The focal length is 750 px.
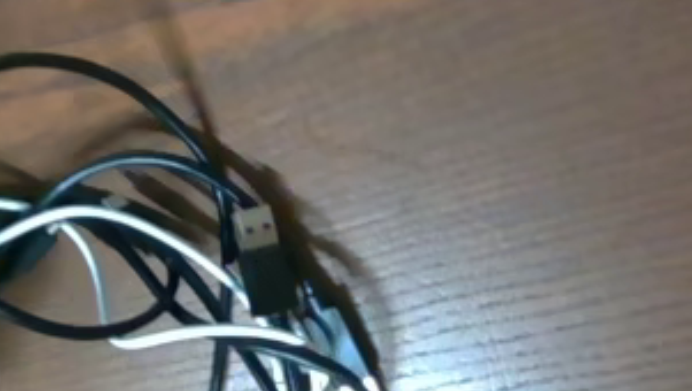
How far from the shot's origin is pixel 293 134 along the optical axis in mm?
239

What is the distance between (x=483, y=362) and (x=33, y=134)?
170mm

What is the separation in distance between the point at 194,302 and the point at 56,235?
55 millimetres

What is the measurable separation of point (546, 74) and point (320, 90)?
0.06 metres

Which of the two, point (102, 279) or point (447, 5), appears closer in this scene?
point (447, 5)

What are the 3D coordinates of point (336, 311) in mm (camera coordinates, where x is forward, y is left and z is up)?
(241, 4, -37)

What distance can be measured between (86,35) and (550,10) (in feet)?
0.47

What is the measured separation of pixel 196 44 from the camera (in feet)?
0.79

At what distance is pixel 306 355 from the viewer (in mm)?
226

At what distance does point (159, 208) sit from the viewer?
24.9cm

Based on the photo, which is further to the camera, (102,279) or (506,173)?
(102,279)

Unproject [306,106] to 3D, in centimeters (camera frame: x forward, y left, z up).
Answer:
(23.8, 1.3, 2.7)

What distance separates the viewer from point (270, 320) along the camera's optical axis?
23.7cm

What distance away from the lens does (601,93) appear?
0.23 meters

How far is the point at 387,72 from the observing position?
0.23 m

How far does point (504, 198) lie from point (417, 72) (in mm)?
45

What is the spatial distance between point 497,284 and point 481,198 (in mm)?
27

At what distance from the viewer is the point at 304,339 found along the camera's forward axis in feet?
0.76

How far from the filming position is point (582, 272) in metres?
0.23

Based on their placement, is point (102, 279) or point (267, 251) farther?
point (102, 279)

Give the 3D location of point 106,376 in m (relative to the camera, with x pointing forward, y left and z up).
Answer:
(0.261, 0.088, -0.066)
